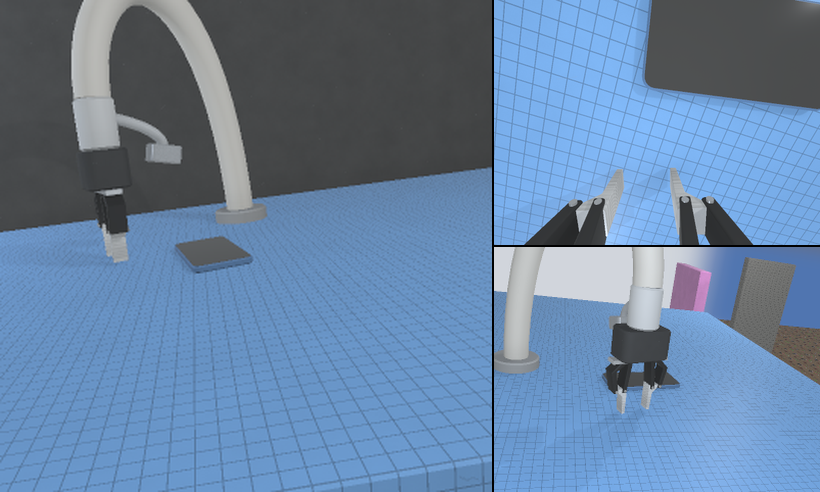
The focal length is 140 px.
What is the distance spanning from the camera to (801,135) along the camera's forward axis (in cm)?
12.8

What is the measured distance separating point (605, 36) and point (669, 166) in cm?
12.1

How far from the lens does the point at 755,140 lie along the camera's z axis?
12.8cm

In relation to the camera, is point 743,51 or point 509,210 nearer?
point 743,51

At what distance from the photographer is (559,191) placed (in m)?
0.14

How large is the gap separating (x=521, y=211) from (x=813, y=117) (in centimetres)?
29.0

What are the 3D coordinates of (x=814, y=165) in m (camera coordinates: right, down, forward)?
(0.150, 0.041, 0.135)

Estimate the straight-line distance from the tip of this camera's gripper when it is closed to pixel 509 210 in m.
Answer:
0.14

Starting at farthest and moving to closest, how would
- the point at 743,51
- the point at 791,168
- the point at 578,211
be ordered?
the point at 791,168 → the point at 743,51 → the point at 578,211

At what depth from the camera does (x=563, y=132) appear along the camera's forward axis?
0.407ft

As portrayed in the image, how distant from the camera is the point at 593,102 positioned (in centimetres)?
11.8

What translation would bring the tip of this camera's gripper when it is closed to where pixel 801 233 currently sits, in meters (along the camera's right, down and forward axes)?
(0.166, 0.069, 0.024)

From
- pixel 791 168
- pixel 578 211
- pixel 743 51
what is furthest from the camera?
pixel 791 168

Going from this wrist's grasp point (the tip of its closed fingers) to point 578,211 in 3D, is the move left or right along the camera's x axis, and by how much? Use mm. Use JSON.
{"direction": "left", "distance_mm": 37}

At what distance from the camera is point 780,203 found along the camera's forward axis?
0.472 feet

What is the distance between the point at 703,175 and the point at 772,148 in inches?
2.67

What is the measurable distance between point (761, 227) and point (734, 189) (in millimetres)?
58

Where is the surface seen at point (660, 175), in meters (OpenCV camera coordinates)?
(0.003, 0.050, 0.135)

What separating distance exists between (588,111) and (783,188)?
0.20 meters

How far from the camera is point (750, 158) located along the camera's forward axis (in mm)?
132

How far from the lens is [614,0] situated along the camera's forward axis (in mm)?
102

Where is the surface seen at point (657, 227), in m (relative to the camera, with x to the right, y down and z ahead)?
(0.000, 0.111, 0.149)

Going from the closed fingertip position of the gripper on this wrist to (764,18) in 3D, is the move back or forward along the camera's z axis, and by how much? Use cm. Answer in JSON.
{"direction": "back", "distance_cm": 3.1}

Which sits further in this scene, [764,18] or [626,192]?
[626,192]

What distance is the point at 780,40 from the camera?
4.01 inches
